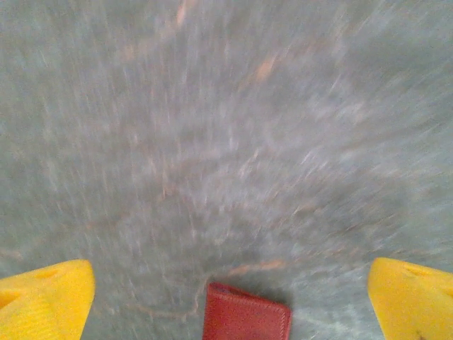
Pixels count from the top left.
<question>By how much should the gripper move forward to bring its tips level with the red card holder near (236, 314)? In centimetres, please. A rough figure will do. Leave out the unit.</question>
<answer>9</answer>
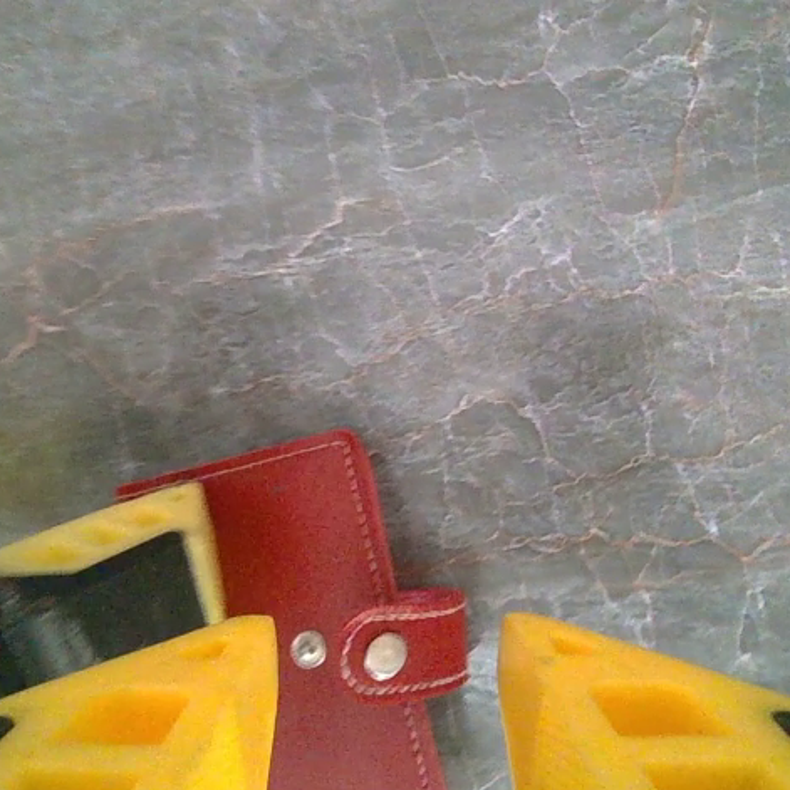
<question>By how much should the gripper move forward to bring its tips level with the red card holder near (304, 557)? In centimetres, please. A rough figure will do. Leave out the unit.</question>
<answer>6</answer>
